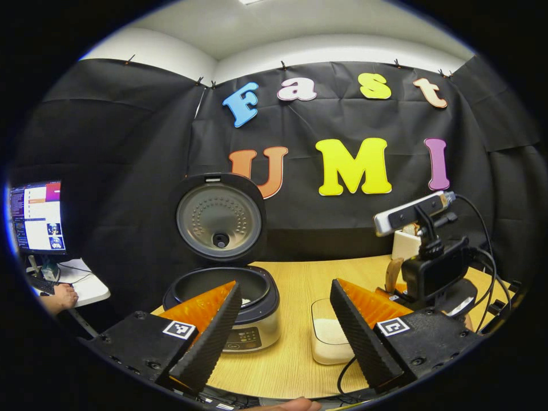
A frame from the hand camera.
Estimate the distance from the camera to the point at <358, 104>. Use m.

approximately 0.675 meters

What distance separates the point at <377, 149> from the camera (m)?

approximately 0.655 meters

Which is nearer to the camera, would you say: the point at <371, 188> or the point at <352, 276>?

the point at <352, 276>

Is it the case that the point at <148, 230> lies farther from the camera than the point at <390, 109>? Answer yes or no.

yes

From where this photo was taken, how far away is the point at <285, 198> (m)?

approximately 0.804 meters

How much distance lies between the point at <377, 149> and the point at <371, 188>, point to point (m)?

approximately 0.199 meters

